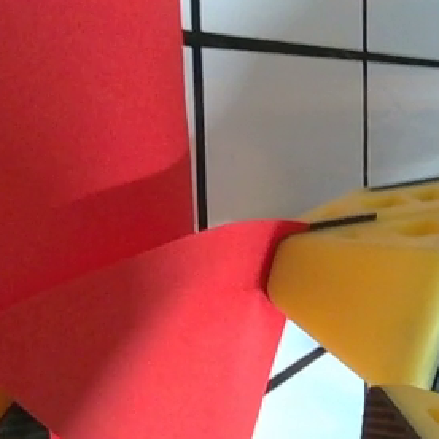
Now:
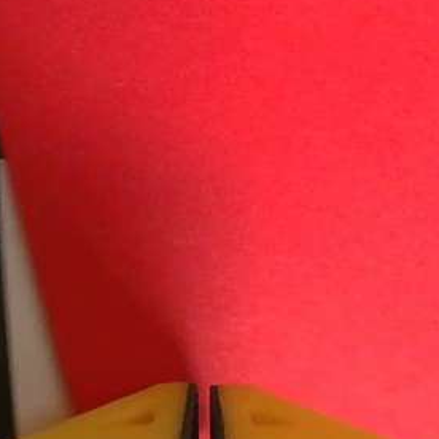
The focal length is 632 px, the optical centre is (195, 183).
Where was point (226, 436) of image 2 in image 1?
on the gripper
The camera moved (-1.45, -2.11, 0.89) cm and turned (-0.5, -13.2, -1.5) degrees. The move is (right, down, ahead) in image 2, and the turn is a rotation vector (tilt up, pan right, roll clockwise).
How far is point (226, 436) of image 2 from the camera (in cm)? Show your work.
Match in image 1: it moves with the camera, so can't triangulate
Depth: about 7.4 cm
